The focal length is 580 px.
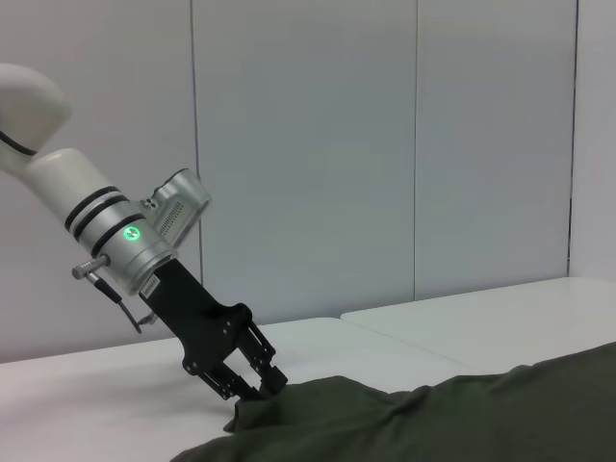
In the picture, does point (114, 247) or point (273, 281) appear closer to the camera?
point (114, 247)

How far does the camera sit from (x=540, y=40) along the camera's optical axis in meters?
1.16

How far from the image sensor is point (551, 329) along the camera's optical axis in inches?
33.56

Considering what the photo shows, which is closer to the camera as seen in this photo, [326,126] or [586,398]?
[586,398]

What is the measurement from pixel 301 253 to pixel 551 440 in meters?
0.54

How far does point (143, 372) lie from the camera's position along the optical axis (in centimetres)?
69.2

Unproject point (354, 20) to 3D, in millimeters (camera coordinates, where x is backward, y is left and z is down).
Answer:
(-952, -66, -344)

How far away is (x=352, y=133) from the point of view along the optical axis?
97.6 cm

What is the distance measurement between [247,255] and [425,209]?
14.10 inches

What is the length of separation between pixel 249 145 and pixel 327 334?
1.007ft

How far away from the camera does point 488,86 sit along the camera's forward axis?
111.1 centimetres

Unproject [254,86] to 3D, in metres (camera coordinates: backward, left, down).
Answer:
(-0.881, 0.089, -0.221)

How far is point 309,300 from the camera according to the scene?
38.18 inches

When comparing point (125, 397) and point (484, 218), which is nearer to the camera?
point (125, 397)

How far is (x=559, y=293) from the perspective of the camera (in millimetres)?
1104

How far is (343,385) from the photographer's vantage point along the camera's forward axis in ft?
1.98

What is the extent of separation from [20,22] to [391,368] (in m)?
0.62

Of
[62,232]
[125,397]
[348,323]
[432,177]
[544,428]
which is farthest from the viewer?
[432,177]

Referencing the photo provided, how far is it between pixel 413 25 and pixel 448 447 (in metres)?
0.76

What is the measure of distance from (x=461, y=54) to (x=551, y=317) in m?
0.49

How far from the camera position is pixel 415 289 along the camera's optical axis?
108.0 cm

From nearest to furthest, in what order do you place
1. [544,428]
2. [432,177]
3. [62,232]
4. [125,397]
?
[544,428] < [125,397] < [62,232] < [432,177]

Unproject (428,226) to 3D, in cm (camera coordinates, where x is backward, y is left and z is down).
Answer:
(-107.9, -21.3, -1.0)
